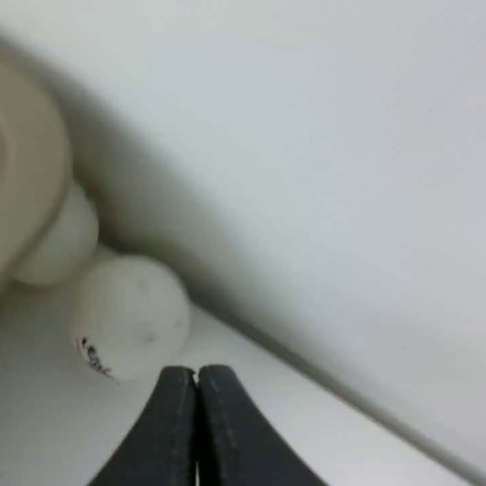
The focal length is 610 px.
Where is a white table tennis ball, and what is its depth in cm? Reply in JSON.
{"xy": [132, 311], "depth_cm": 22.0}
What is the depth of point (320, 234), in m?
0.165
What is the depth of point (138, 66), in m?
0.153
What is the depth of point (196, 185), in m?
0.184
